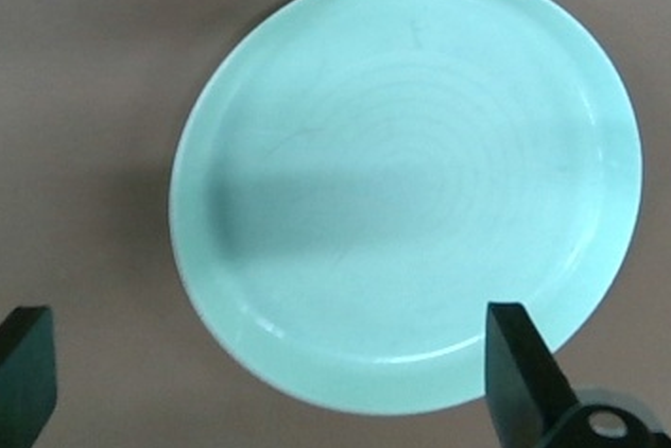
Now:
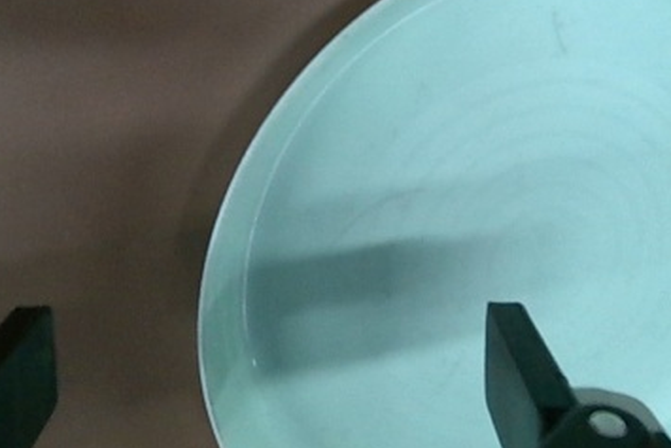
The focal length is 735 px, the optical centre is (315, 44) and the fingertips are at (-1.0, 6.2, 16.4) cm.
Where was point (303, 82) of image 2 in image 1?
[240, 54]
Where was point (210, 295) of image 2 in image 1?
[179, 190]
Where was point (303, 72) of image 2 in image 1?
[237, 47]
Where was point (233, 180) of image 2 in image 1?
[191, 115]
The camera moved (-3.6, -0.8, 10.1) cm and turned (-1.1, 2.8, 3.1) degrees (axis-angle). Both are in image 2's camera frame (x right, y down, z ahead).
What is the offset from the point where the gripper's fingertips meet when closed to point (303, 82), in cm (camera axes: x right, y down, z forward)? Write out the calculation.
In image 1: (240, 54)
Lens distortion: small
With the camera's turn undone = (240, 54) rotated by (1.1, -2.8, -3.1) degrees = (204, 45)
Parallax in x = 204 - 303 = -99 px
Pixels from centre = 204 - 315 = -111 px
Depth = (focal length * move right - pixels from centre * move ahead) / parallax = (735 * (-3.6) - (-111) * 10.1) / (-99) = (-2646 - (-1121.1)) / (-99) = -1524.9 / (-99) = 15.4 cm
Right of the camera = (x - centre x) * depth / focal length = (303 - 315) * 15.4 / 735 = -0.3 cm
Down from the camera = (y - centre y) * depth / focal length = (82 - 44) * 15.4 / 735 = 0.8 cm
Offset = (right, down, depth) - fingertips = (-0.3, 0.8, 15.4) - (-1.0, 6.2, 16.4) = (0.7, -5.4, -1.0) cm
If I closed now, would that point be between the fingertips? no
